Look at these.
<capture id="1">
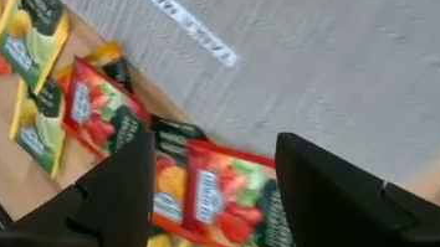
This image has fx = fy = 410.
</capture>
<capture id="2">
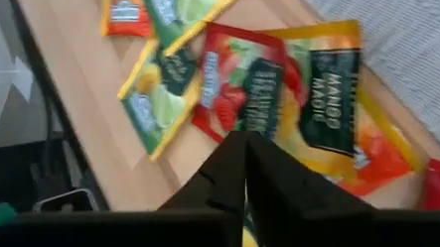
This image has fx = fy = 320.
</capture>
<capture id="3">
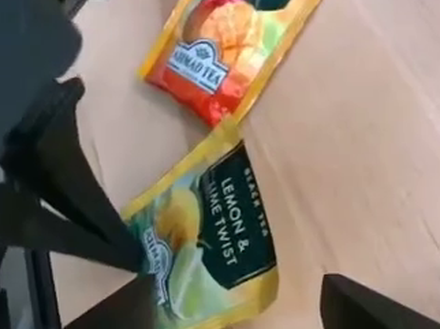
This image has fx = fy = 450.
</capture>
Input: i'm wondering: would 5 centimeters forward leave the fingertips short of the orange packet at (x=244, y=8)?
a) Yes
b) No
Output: a)
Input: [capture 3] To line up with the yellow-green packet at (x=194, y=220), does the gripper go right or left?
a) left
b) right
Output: a)
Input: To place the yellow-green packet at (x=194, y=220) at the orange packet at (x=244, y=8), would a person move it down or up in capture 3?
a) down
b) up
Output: b)
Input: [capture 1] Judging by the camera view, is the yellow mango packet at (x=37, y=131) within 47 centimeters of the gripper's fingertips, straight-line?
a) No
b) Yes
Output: b)
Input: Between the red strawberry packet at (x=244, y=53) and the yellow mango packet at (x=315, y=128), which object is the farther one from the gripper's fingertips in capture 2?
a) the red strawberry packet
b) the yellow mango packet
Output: a)
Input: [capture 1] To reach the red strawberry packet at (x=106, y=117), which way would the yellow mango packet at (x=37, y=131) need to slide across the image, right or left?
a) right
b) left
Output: a)
